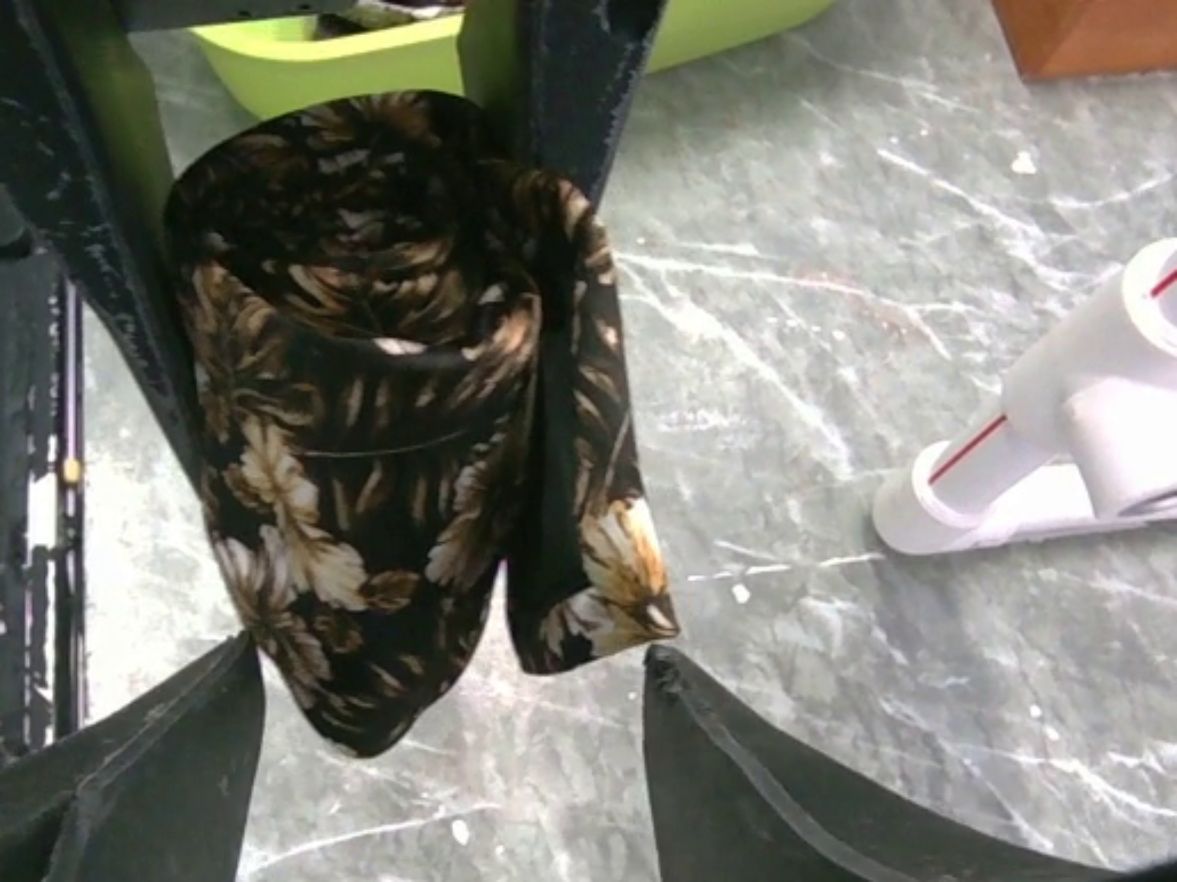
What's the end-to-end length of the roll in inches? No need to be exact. 3
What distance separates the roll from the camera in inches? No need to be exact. 4
